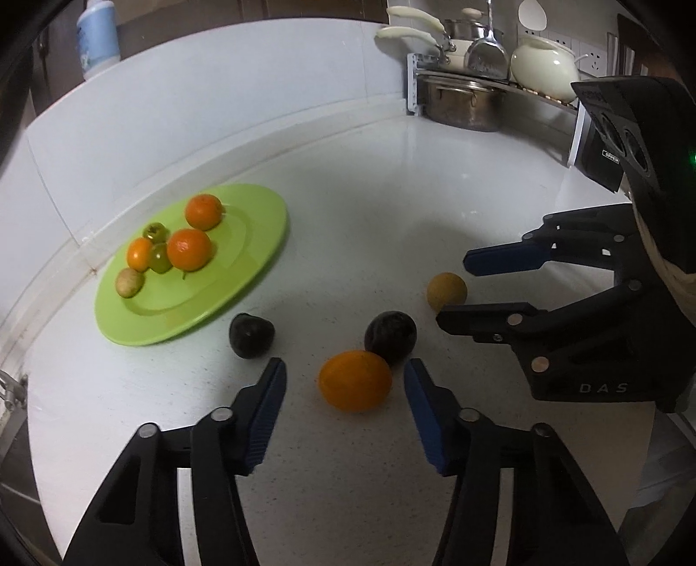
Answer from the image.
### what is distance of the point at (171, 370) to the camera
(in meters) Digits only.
0.15

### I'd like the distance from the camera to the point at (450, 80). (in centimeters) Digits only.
39

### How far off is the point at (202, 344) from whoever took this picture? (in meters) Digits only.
0.16

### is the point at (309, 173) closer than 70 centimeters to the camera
yes

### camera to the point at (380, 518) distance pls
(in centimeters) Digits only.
9

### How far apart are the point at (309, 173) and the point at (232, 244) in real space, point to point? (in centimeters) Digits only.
16

